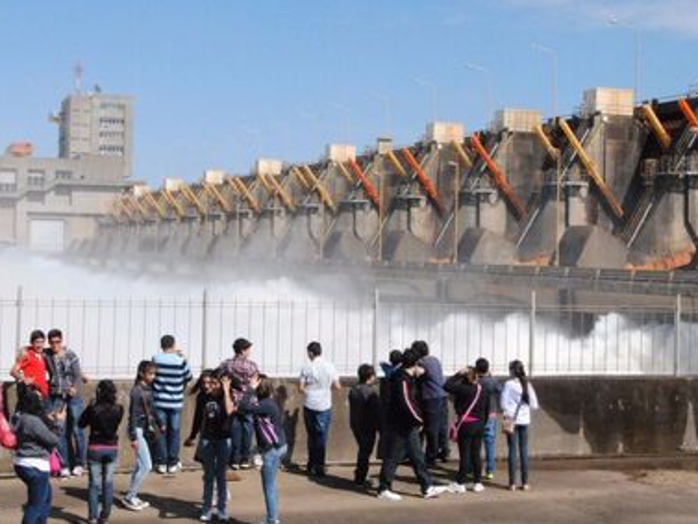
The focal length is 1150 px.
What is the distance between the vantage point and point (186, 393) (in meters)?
13.4

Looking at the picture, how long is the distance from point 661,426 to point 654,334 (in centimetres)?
282

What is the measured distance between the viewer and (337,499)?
38.5 ft

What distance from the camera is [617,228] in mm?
60516

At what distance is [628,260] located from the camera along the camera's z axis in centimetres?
5463

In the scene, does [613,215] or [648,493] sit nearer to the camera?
[648,493]

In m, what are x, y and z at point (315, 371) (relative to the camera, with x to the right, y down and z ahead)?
(-0.37, 1.20, 12.72)

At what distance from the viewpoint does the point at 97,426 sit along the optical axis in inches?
390

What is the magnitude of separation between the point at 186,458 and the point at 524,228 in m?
53.9

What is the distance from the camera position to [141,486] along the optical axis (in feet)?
39.5

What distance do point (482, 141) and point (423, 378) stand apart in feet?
214

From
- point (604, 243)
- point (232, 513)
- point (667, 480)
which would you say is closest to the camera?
point (232, 513)

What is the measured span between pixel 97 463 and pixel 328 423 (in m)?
3.51

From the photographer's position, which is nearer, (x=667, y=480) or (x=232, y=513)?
(x=232, y=513)

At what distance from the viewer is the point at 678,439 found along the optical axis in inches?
604

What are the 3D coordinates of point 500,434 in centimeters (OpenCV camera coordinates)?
(189, 214, 1447)

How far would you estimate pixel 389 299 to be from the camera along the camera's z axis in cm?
1799

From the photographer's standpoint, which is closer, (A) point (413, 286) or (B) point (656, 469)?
(B) point (656, 469)

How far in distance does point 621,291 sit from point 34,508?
3360cm

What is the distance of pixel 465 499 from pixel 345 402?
2.62 meters

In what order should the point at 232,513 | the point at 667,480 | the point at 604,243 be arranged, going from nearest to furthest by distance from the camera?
the point at 232,513, the point at 667,480, the point at 604,243

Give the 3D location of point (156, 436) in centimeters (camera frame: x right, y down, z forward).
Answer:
(-194, 176, 1162)

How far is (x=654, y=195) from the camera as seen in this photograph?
56.7m
